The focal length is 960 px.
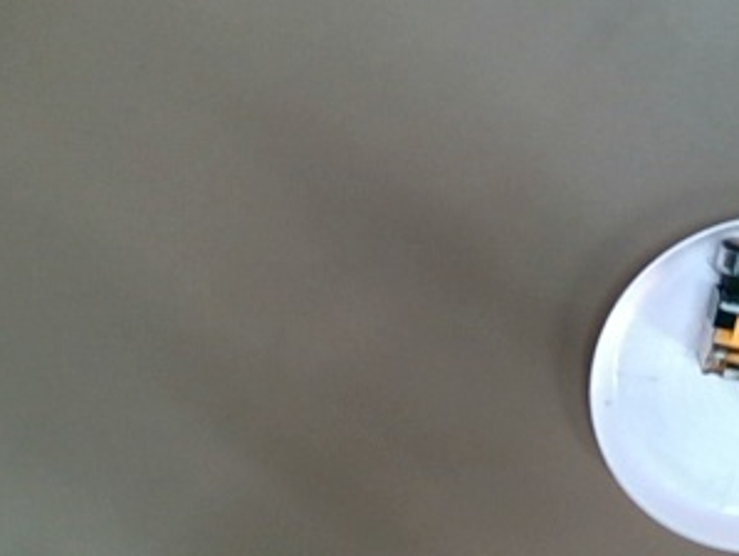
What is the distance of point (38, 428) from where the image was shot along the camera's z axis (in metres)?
0.599

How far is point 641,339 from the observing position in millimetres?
496

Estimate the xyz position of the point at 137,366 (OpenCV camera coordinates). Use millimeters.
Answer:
(-133, 52, 574)

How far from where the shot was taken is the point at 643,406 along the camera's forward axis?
505 mm

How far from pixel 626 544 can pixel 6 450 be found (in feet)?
1.238

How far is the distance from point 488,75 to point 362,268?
0.405ft

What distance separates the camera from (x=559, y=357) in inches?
20.26

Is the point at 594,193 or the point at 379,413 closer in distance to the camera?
the point at 594,193

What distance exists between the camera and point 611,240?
0.494 metres

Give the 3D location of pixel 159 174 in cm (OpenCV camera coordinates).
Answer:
(-11.2, -5.6, 54.1)

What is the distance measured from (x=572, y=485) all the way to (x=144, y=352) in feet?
0.844

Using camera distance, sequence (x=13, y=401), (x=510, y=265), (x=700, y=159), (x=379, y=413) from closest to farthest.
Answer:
(x=700, y=159)
(x=510, y=265)
(x=379, y=413)
(x=13, y=401)

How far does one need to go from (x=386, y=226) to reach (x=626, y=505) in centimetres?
20.8

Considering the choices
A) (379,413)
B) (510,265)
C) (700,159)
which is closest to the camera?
(700,159)

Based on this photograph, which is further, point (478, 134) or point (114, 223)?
point (114, 223)

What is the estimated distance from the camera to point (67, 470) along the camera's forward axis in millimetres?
601

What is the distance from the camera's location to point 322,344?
0.544 meters

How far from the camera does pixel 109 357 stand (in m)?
0.576

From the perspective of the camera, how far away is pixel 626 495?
526 mm

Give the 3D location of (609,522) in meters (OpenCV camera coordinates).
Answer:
(0.137, 0.141, 0.532)

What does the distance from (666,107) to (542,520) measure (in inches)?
9.51

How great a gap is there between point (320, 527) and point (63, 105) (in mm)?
278
